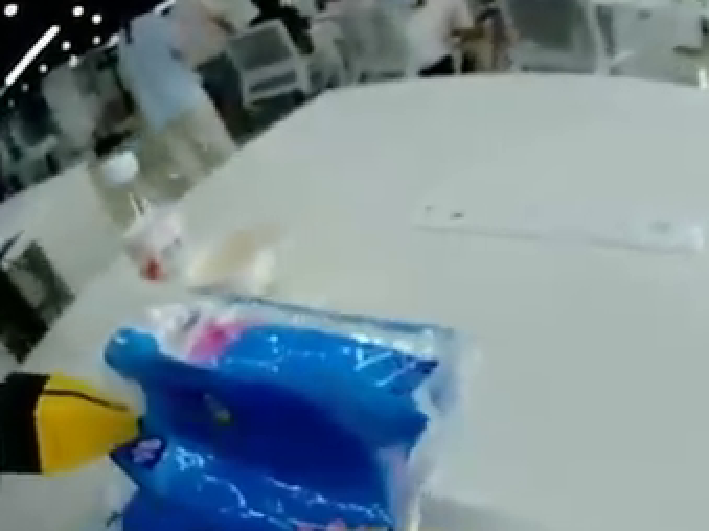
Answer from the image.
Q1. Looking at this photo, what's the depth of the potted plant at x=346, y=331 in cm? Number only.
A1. Not in this picture.

Q2. Work out which of the point at x=191, y=86 and the package at x=277, y=421 is closer to the camera.
A2. package at x=277, y=421

